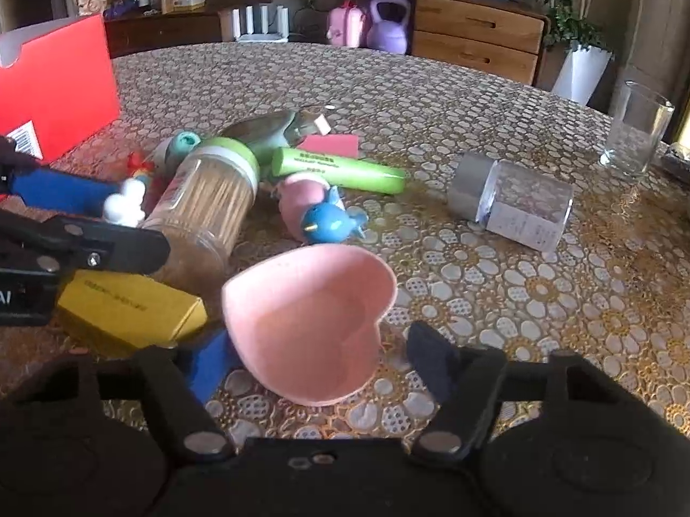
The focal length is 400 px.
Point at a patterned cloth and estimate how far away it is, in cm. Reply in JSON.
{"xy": [632, 290], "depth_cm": 18.5}
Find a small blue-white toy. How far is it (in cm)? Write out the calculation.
Location: (328, 223)
Opposite edges: (314, 205), (347, 238)
Span in pixels = √((347 - 314)² + (238 - 205)²) = 47 px
Real span ≈ 2.2 cm
Distance = focal length × real span / span in pixels = 400 × 2.2 / 47 = 18.7 cm
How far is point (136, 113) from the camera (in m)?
0.35
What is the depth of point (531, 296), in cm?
18.6
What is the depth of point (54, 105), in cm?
26.6
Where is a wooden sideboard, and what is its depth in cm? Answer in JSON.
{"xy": [489, 34], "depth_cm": 129.1}
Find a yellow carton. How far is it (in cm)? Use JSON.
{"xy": [113, 312], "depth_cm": 13.5}
